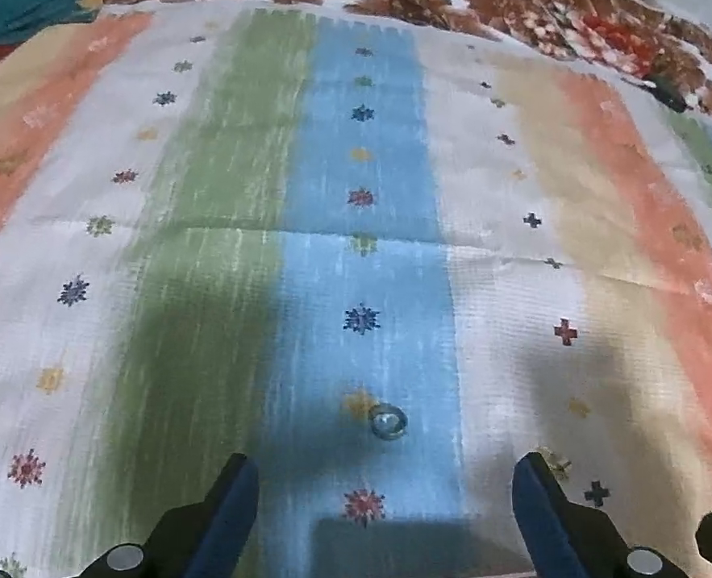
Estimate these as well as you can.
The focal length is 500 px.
the surface at (297,209) depth estimate - 362 millimeters
the surface at (441,264) camera depth - 344 millimeters
the surface at (387,147) observed depth - 424 millimeters
the surface at (439,486) distance from viewpoint - 252 millimeters
nearer the camera, the surface at (634,381) or the surface at (576,567) - the surface at (576,567)
distance camera to the surface at (239,371) - 276 millimeters
